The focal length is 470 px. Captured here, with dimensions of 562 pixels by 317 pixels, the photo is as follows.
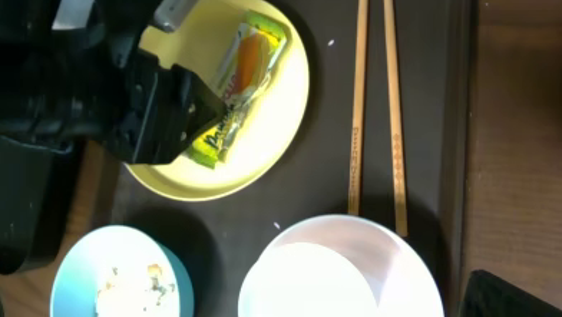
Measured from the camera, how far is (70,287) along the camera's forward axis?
0.370 metres

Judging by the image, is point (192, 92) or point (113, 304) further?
point (113, 304)

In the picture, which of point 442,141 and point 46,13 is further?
point 442,141

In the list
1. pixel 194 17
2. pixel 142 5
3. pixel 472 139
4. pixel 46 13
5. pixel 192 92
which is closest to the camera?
pixel 46 13

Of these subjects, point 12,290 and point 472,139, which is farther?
point 12,290

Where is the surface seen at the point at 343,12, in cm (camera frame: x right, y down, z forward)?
(5.0, -12.0, 38.5)

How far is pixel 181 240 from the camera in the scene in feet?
1.264

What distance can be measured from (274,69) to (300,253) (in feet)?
0.573

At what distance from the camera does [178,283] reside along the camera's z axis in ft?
1.107

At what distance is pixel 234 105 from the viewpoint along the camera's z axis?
39.1cm

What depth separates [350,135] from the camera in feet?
1.184

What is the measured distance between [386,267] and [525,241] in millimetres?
95

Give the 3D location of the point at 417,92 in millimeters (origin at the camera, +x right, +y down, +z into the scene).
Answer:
(99, -49, 354)

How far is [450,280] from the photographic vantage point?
321 millimetres

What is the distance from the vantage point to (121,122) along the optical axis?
288 millimetres

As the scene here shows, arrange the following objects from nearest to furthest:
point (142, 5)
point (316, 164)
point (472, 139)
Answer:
1. point (142, 5)
2. point (472, 139)
3. point (316, 164)

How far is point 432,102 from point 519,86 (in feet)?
0.183

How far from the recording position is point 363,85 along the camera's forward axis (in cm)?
36.4

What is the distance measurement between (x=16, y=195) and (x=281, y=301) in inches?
12.68

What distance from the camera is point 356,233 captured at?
29.8cm

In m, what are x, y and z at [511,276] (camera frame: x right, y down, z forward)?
(0.144, 0.074, 0.315)

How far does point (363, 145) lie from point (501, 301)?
10.65 inches

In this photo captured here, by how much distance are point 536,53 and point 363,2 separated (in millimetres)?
127
